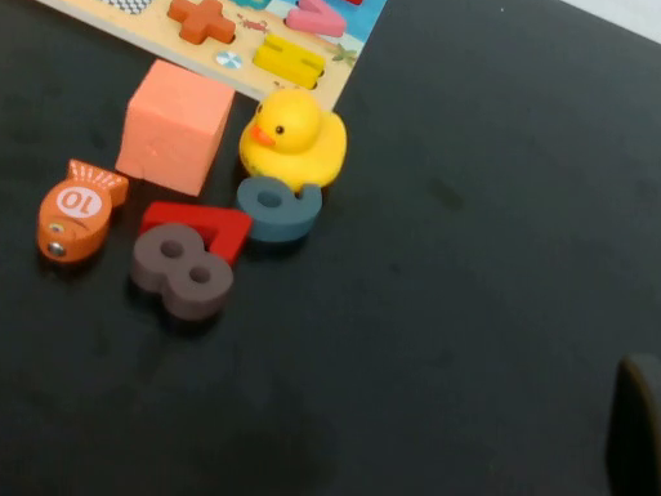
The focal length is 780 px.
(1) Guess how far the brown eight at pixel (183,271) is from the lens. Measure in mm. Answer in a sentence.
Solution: The estimated depth of the brown eight at pixel (183,271) from the camera is 287 mm.
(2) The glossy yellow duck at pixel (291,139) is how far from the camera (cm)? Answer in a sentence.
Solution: From the viewpoint of this photo, the glossy yellow duck at pixel (291,139) is 33.3 cm away.
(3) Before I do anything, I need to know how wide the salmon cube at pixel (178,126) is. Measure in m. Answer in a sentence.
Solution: The salmon cube at pixel (178,126) is roughly 0.038 m across.
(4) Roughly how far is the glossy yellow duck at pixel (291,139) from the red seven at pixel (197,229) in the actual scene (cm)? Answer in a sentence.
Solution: Measured point to point, the glossy yellow duck at pixel (291,139) and the red seven at pixel (197,229) are 5.8 cm apart.
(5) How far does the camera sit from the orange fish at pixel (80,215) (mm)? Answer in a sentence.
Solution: The camera sees the orange fish at pixel (80,215) at a depth of 288 mm.
